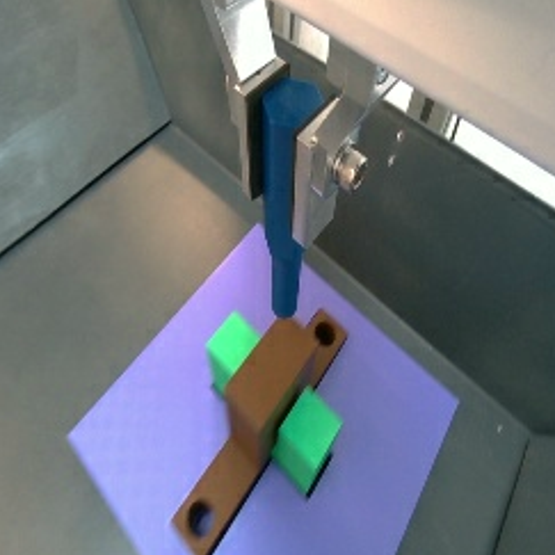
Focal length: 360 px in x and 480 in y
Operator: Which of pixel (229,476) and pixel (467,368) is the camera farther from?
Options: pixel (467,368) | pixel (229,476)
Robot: pixel (467,368)
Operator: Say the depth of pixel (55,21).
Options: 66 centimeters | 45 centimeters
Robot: 45 centimeters
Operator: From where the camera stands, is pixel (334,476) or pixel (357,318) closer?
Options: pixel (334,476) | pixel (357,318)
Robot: pixel (334,476)
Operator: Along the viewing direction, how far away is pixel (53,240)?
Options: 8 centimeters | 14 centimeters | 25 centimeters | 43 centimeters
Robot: 43 centimeters
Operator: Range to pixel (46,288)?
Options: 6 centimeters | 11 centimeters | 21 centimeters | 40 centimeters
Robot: 40 centimeters
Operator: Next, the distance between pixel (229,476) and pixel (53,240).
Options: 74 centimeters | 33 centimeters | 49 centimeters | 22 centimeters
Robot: 33 centimeters
